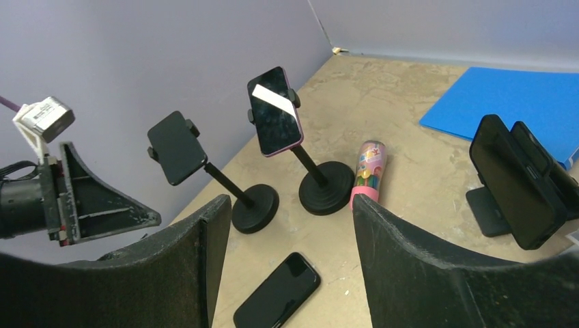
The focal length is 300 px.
If something is placed just right of the pink bottle near [373, 149] in the picture, is it on the side of the pink bottle near [373, 149] that faces the phone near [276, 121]?
no

Suppose the phone stays put and the pink bottle near [373, 149] is blown toward it. Would the pink bottle near [373, 149] drift to the right in the photo?
no

Suppose the lens faces north horizontally: is the black stand near [175, 152] more to the east or west of the image centre?
west

